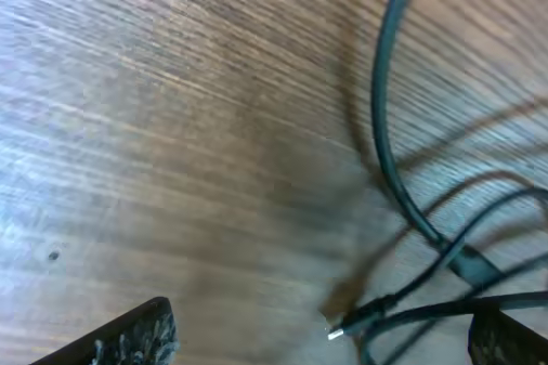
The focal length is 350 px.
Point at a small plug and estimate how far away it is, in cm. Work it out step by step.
Location: (359, 320)
Edge pixels: (328, 335), (396, 301)
Size in pixels = √((396 - 328)² + (335 - 301)²) = 76 px
Real size ≈ 3.0 cm
Distance from the camera = focal length × real size / size in pixels = 350 × 3.0 / 76 = 13.8 cm
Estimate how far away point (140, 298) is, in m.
0.106
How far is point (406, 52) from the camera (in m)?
0.097
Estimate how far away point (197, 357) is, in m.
0.123
